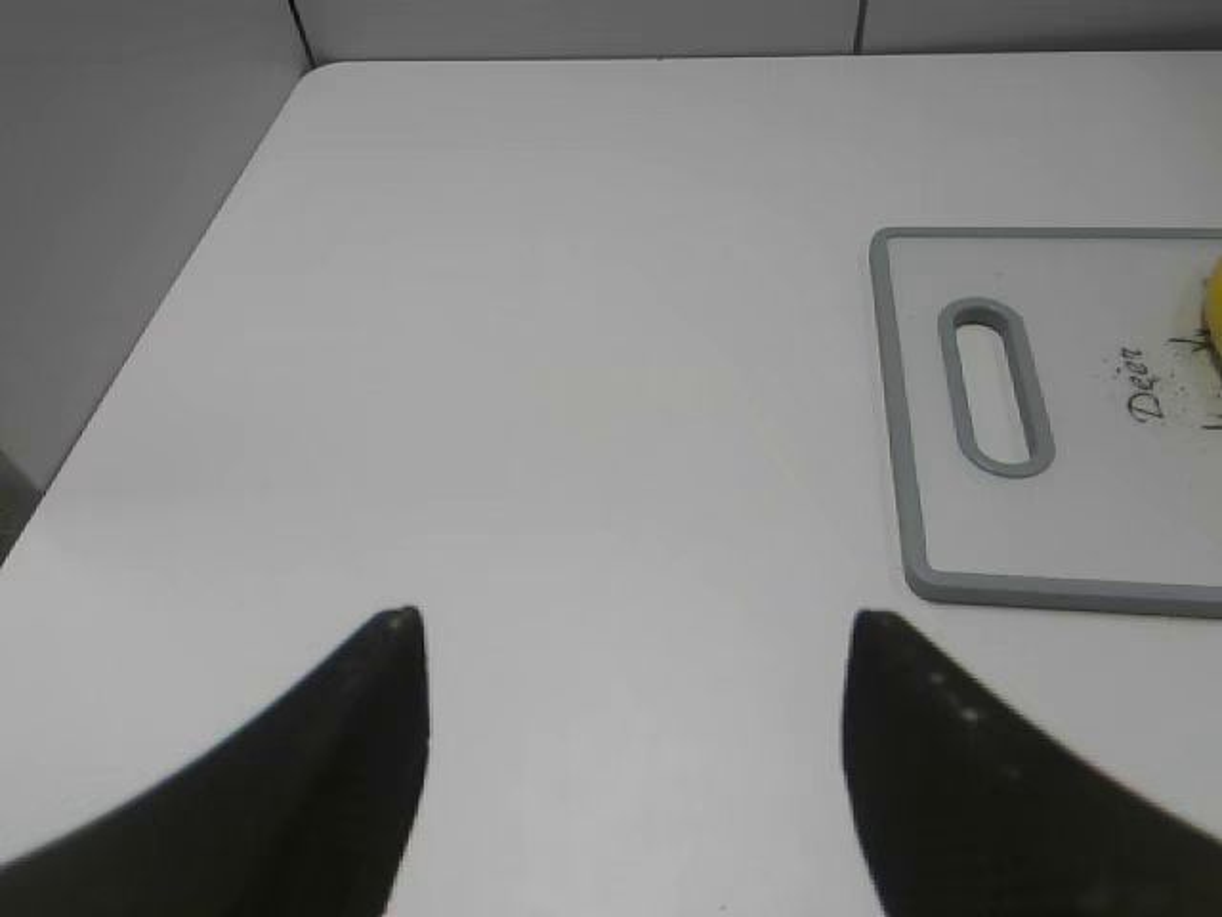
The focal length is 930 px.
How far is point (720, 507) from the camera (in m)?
0.415
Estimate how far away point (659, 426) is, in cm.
44.8
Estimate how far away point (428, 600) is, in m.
0.395
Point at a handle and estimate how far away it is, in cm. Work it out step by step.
Location: (978, 310)
Endpoints: (951, 399), (1035, 378)
Size in the image = √((1035 − 951)² + (399 − 378)²) = 87 px
Physical size ≈ 4.0 cm
Distance = focal length × physical size / size in the image = 930 × 4.0 / 87 = 42.8 cm
